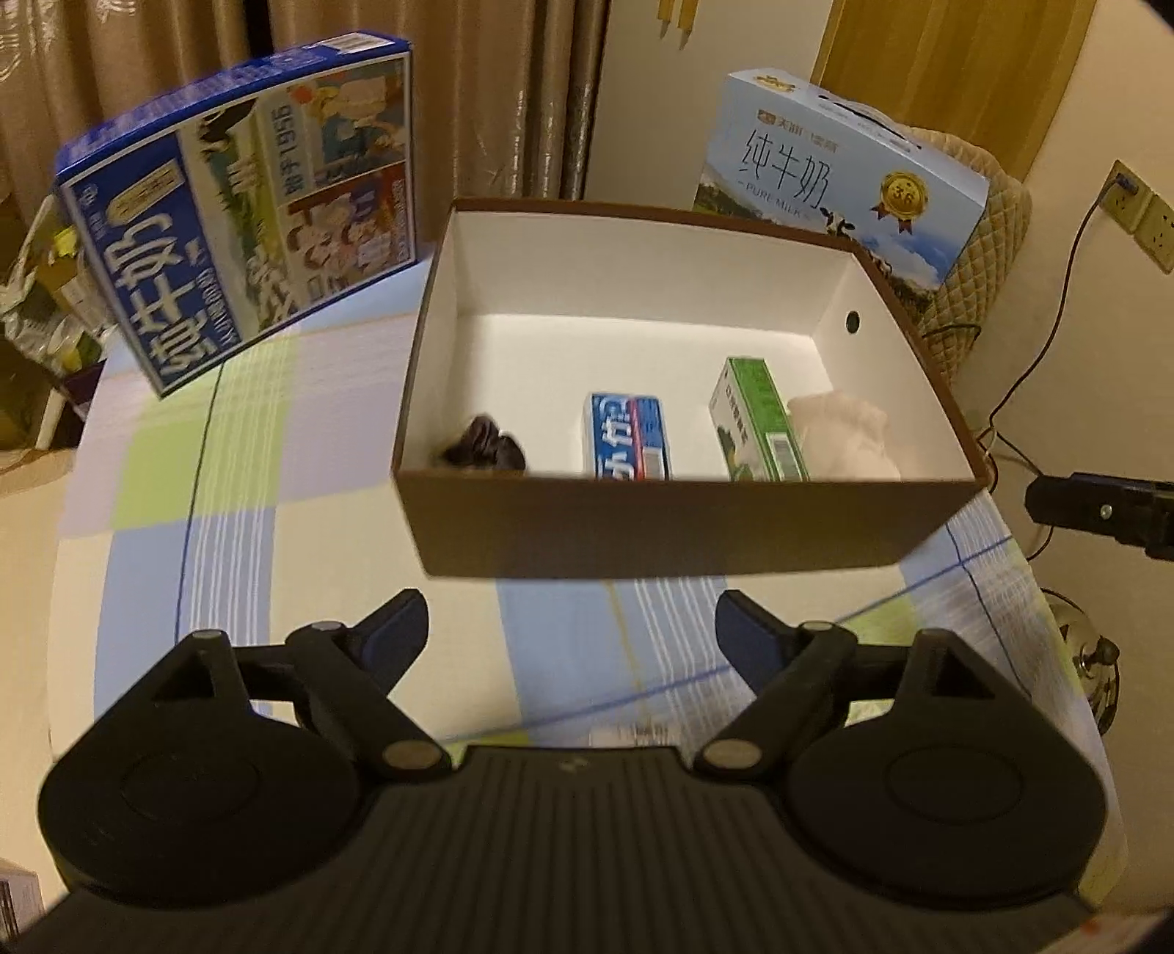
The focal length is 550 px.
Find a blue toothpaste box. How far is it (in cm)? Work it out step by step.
Pixel: (628, 437)
Opposite edges: (590, 438), (664, 434)
Span in the image = sqrt((664 - 590)^2 + (438 - 434)^2) = 74 px
Actual span: about 5.1 cm
Distance = focal length * actual span / span in the image = 550 * 5.1 / 74 = 37.9 cm
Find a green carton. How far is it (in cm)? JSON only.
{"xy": [760, 419], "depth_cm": 35.2}
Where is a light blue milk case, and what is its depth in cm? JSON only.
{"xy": [844, 177], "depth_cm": 41.3}
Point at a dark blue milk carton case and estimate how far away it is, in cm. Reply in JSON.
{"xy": [243, 199], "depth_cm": 31.5}
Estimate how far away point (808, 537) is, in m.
0.302
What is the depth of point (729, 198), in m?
0.512
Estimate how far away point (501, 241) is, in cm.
39.8
